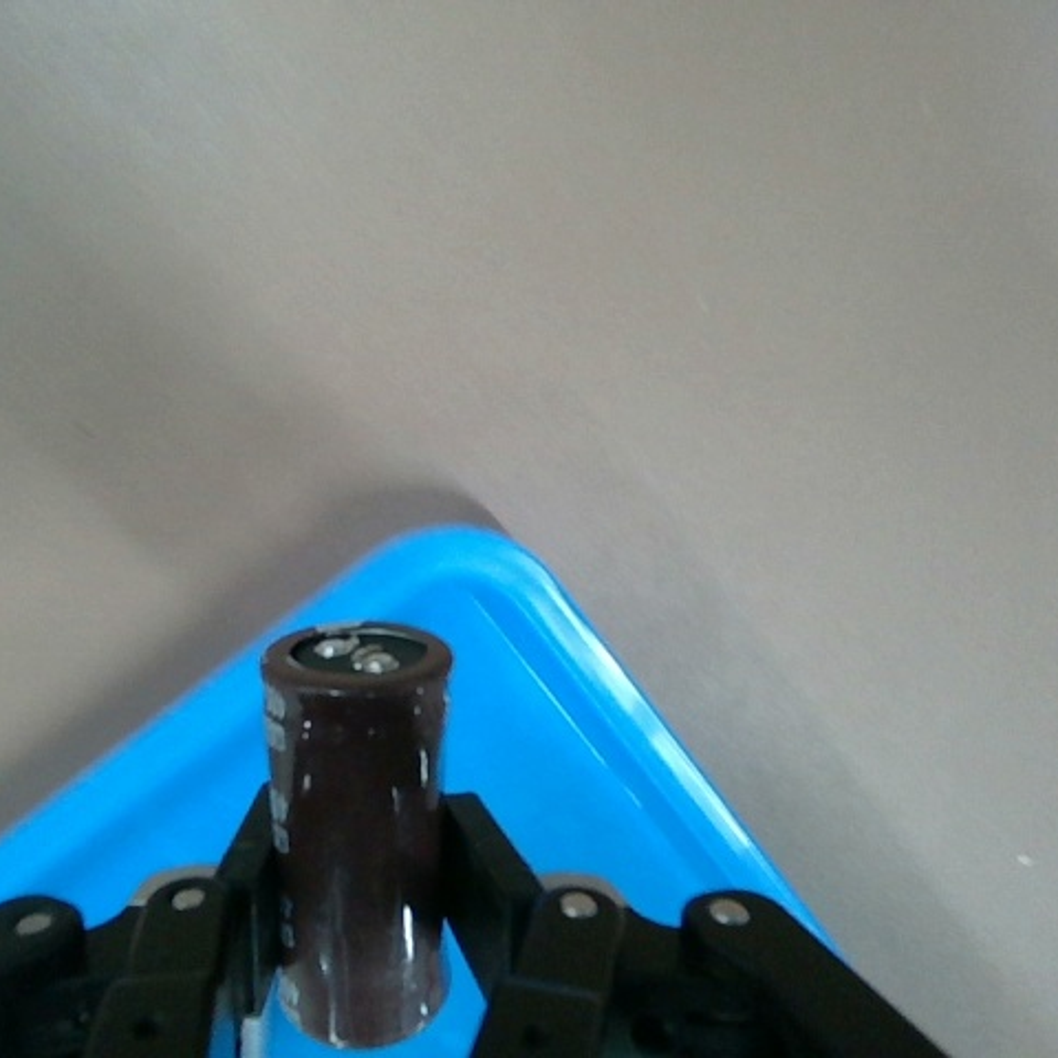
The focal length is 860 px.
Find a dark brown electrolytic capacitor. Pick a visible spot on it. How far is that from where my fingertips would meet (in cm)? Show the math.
Where the fingertips would meet: pixel (374, 861), depth ≈ 16.4 cm
Dark brown electrolytic capacitor: pixel (355, 693), depth ≈ 11.9 cm
Ahead = object depth - fingertip depth = 11.9 - 16.4 = -4.5 cm
Right of the fingertips ≈ 0.0 cm
Down from the fingertips ≈ -4.1 cm
Total distance = √(ahead² + right² + down²) = √((-4.5)² + 0.0² + (-4.1)²) = 6.1 cm
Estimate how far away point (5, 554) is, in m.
0.268
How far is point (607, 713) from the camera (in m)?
0.255
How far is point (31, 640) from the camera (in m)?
0.273
